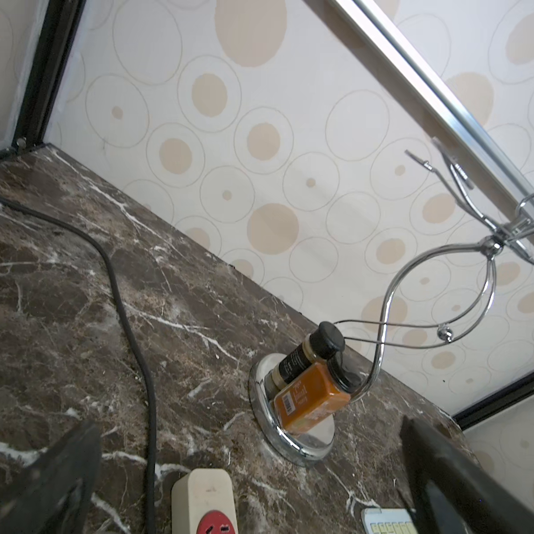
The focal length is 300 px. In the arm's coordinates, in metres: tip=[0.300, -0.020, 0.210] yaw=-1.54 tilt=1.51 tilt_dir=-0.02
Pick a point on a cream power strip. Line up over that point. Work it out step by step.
Cream power strip: pixel (203, 495)
Going straight down, the gripper lands: below the picture
Gap right in the picture ≈ 0.086 m
Gap up in the picture ≈ 0.064 m
Picture right, in the arm's axes = (cos(yaw), sin(yaw)) = (cos(-1.54), sin(-1.54)) = (0.031, -1.000)
Picture up, in the arm's axes = (-sin(yaw), cos(yaw)) = (1.000, 0.031)
Move = gap right * picture right + gap up * picture up = 0.086 * (0.031, -1.000) + 0.064 * (1.000, 0.031) = (0.067, -0.084) m
Goal = tip + move = (0.300, -0.020) + (0.067, -0.084) = (0.367, -0.104) m
Length of the move = sqrt(0.067^2 + (-0.084)^2) = 0.107 m
Lined up before the move (within 0.02 m)? 0.107 >= 0.02, so no
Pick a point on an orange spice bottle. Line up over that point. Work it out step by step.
Orange spice bottle: pixel (316, 395)
Going straight down, the gripper lands: below the picture
Gap right in the picture ≈ 0.181 m
Gap up in the picture ≈ 0.160 m
Picture right, in the arm's axes = (cos(yaw), sin(yaw)) = (cos(-1.54), sin(-1.54)) = (0.031, -1.000)
Picture up, in the arm's axes = (-sin(yaw), cos(yaw)) = (1.000, 0.031)
Move = gap right * picture right + gap up * picture up = 0.181 * (0.031, -1.000) + 0.160 * (1.000, 0.031) = (0.166, -0.176) m
Goal = tip + move = (0.300, -0.020) + (0.166, -0.176) = (0.466, -0.196) m
Length of the move = sqrt(0.166^2 + (-0.176)^2) = 0.242 m
Lined up before the move (within 0.02 m)? 0.242 >= 0.02, so no
